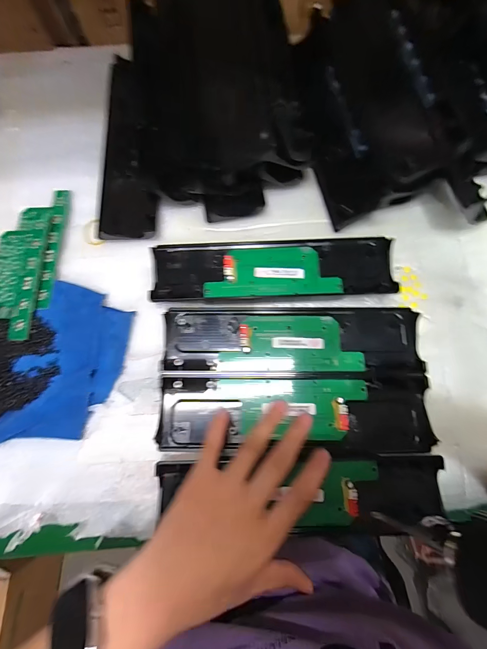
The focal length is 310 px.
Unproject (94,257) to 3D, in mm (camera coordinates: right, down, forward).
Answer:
(-161, -73, 339)

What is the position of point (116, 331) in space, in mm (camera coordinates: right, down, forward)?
(-129, 7, 318)

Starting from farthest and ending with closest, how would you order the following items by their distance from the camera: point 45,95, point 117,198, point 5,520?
point 45,95 → point 117,198 → point 5,520

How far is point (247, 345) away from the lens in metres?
0.302

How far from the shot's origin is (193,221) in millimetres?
345

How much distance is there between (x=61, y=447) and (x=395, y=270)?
0.373 m

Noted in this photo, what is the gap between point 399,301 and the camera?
0.325 metres

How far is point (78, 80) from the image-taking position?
1.307ft

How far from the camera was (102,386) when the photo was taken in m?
0.304

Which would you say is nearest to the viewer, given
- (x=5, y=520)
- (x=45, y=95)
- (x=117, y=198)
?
(x=5, y=520)

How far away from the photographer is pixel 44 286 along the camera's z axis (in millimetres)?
327

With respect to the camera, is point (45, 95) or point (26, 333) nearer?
point (26, 333)

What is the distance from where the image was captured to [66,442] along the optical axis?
0.964ft

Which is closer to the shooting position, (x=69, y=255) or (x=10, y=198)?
(x=69, y=255)

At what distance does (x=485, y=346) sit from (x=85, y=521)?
1.370ft

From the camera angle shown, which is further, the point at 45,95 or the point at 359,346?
the point at 45,95

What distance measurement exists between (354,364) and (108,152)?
361mm

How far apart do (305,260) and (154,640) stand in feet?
1.049

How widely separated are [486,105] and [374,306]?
269mm

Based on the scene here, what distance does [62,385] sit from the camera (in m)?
0.303

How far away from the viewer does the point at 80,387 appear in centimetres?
30.0

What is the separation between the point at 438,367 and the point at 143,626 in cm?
31.5

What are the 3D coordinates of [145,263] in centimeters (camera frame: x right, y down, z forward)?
(-10.3, -6.4, 32.9)
